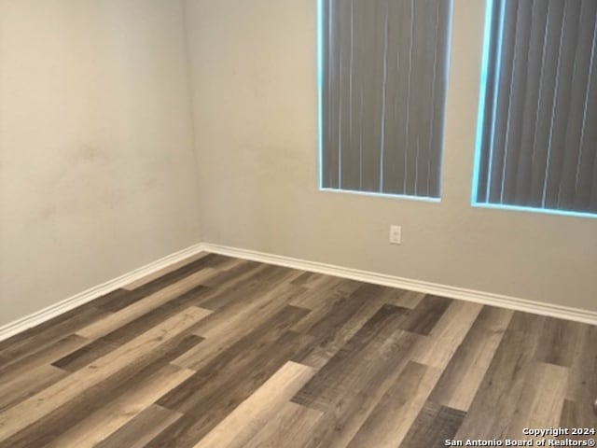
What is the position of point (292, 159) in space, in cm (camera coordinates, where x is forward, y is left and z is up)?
(346, 4, 43)

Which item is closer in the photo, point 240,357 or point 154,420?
point 154,420

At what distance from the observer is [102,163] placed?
10.3 ft

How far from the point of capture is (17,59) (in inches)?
102

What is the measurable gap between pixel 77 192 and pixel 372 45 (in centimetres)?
192

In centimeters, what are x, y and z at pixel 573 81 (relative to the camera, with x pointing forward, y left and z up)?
(254, -135, 70)

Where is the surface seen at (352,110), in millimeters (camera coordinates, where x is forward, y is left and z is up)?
(3166, -329, 695)

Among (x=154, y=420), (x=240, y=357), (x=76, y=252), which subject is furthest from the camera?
(x=76, y=252)

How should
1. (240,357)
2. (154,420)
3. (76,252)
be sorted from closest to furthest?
1. (154,420)
2. (240,357)
3. (76,252)

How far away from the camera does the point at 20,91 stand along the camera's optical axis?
2627 mm

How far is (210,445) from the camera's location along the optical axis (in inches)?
75.2

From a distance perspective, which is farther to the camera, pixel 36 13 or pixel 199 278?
pixel 199 278

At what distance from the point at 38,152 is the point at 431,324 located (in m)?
2.30

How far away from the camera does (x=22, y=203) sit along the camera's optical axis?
273 cm

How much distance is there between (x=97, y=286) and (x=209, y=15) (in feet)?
6.29

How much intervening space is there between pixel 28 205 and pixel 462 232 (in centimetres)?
242

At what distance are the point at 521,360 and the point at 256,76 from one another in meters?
2.32

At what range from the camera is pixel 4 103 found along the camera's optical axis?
8.41ft

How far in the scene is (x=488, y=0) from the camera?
8.66ft

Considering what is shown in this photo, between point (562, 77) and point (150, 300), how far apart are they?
8.47ft

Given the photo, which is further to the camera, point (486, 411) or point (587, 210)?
point (587, 210)

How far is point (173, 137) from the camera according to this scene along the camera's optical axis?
11.9 feet

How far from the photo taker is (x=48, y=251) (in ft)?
9.53
